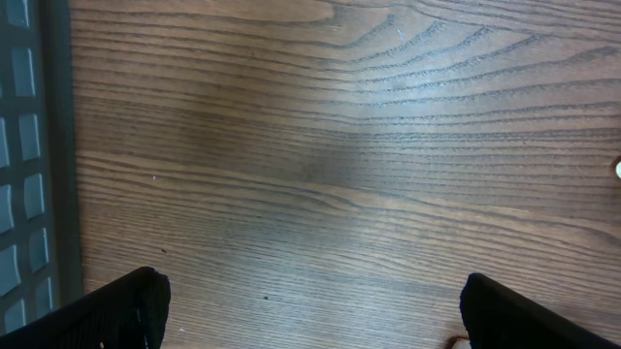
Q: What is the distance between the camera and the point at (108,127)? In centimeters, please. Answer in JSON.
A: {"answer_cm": 23.1}
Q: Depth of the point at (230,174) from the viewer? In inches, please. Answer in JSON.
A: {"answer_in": 9.3}
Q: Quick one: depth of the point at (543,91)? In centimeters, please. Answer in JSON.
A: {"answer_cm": 21.3}
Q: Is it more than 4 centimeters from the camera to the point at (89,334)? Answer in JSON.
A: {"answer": true}
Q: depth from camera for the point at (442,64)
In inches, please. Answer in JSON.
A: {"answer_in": 8.3}
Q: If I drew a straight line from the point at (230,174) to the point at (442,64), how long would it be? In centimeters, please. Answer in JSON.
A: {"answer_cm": 16.9}
